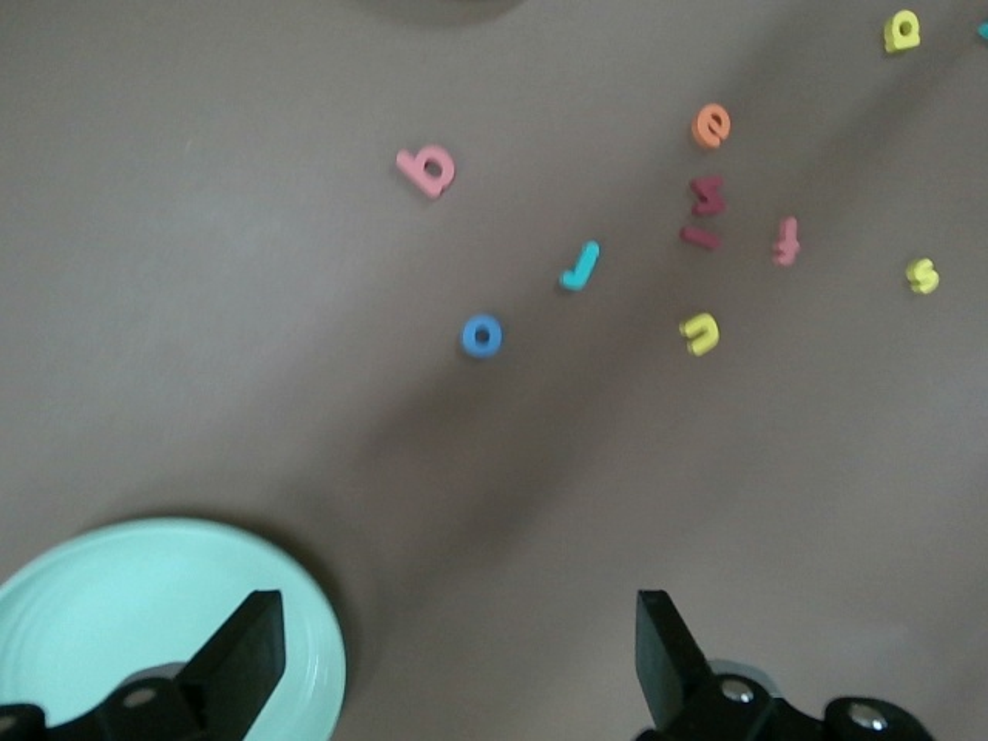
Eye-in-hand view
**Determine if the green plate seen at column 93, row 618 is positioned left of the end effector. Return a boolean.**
True

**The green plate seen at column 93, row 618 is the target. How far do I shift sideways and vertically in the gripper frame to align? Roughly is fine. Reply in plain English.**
In gripper coordinates, pointing the fingers straight at the green plate seen at column 93, row 618 calls for a shift of 9 in left and 4 in down.

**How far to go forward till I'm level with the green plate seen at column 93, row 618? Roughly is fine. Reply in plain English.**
The gripper's remaining advance to be level with the green plate seen at column 93, row 618 is 6 in.

